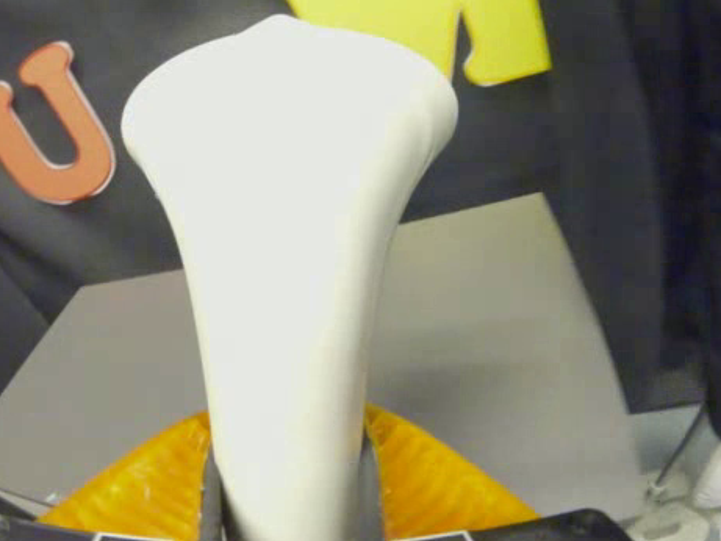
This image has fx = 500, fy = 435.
Measure how far the spot at (551, 360) and the spot at (599, 393) are from each other.
A. 14.6 cm
B. 4.7 cm
C. 25.6 cm
D. 8.3 cm
Answer: B
Work out how far the spot at (463, 429) is from the camera's viewpoint.
A. 29.7 cm
B. 50.5 cm
Answer: A
How much distance separates the camera from the spot at (393, 290)?
A. 93.3 cm
B. 9.3 cm
C. 43.3 cm
D. 20.1 cm
Answer: C
Which is more close to camera, the spot at (551, 360) or the spot at (152, 313)?
A. the spot at (551, 360)
B. the spot at (152, 313)
Answer: A
Looking at this photo, what's the depth of the spot at (651, 382)?
A. 20.1 cm
B. 30.7 cm
Answer: B
Depth of the spot at (638, 49) from the viewer?
A. 27.6 cm
B. 19.1 cm
Answer: B
